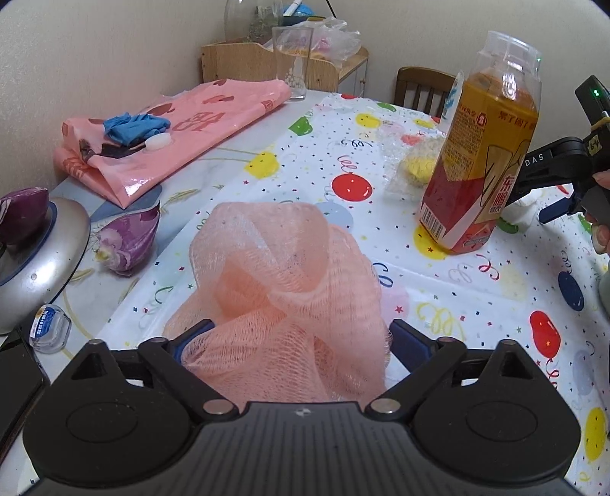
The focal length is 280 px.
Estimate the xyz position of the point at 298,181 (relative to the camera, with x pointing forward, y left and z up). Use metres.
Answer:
(0.290, 0.005, 0.076)

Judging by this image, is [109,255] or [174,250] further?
[174,250]

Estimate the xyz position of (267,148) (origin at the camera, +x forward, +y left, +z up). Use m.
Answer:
(0.335, 0.044, 0.131)

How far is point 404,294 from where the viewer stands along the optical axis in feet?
0.65

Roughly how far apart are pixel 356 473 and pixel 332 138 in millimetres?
382

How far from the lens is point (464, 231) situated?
20.7cm

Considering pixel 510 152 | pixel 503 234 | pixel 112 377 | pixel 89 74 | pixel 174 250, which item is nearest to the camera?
pixel 112 377

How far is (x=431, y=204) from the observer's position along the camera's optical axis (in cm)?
22.9

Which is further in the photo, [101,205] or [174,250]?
[101,205]

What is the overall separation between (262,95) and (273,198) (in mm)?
255

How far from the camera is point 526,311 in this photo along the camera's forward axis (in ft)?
0.61

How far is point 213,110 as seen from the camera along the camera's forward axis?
399mm

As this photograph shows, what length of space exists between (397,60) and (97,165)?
110.5 centimetres

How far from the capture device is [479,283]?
207 mm

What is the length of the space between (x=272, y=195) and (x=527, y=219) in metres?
0.31

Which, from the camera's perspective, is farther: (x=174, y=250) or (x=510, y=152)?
(x=174, y=250)

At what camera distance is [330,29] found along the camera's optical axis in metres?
0.56

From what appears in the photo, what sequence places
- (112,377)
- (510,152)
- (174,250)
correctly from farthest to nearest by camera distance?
(174,250), (510,152), (112,377)

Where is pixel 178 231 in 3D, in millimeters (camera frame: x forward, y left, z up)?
(234, 109, 20)

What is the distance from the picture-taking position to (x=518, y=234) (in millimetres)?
256

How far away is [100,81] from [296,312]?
54.2 centimetres

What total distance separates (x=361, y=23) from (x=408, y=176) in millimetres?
972

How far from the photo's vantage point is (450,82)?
0.85m
